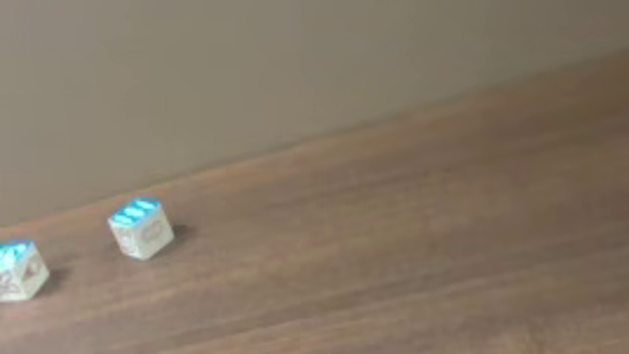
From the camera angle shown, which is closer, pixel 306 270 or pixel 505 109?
pixel 306 270

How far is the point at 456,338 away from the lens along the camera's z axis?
39.1cm

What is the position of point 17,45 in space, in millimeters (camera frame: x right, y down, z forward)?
(-237, -105, 596)

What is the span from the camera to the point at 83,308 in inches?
20.18

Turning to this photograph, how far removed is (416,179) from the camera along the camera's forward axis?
0.54 meters

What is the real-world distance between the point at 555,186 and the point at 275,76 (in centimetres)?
24.5

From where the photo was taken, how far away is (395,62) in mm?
625

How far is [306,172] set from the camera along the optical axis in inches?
23.58

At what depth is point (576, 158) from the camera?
20.10 inches

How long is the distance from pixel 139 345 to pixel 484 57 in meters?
0.36

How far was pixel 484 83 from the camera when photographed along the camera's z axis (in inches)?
25.14

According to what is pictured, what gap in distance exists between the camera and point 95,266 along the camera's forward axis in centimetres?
56.1

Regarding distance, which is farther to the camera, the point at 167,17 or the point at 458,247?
the point at 167,17

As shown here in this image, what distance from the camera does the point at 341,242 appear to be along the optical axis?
0.50 meters

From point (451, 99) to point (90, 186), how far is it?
1.046 ft

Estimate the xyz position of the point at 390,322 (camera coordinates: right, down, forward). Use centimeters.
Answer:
(4.1, 7.8, 41.6)

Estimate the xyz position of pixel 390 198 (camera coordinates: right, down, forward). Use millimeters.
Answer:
(52, 14, 532)

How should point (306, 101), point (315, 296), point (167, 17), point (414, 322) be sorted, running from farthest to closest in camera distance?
point (306, 101), point (167, 17), point (315, 296), point (414, 322)

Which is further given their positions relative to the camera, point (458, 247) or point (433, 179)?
point (433, 179)

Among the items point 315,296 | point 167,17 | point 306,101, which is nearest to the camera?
point 315,296

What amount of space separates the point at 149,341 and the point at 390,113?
0.29m

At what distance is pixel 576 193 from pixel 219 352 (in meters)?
0.24

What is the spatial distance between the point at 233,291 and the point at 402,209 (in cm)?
12.4
